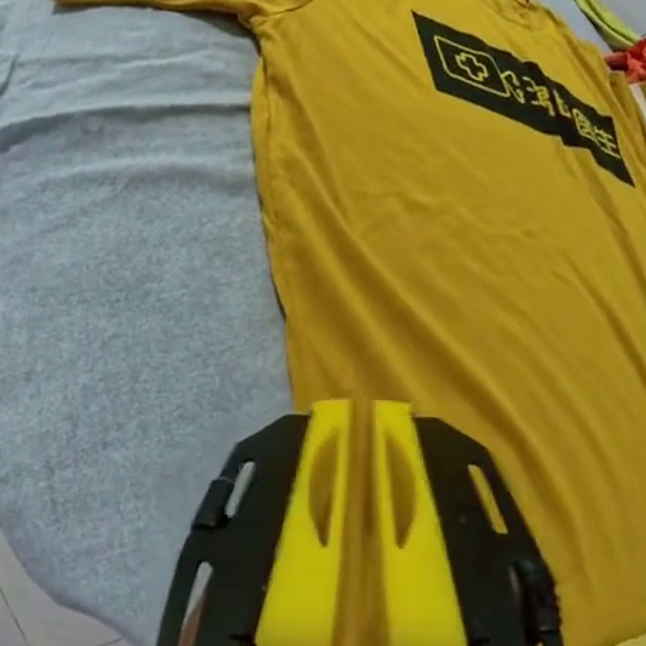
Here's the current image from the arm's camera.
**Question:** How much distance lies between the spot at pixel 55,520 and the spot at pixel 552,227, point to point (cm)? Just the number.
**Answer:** 36.1

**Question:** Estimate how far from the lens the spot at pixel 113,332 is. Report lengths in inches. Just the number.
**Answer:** 6.2

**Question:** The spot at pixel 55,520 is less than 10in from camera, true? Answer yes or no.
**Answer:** yes

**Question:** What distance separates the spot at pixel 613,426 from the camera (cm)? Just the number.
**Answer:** 26.0

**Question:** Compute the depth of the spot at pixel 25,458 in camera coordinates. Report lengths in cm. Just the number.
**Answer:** 12.9

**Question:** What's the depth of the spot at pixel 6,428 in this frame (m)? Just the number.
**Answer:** 0.130

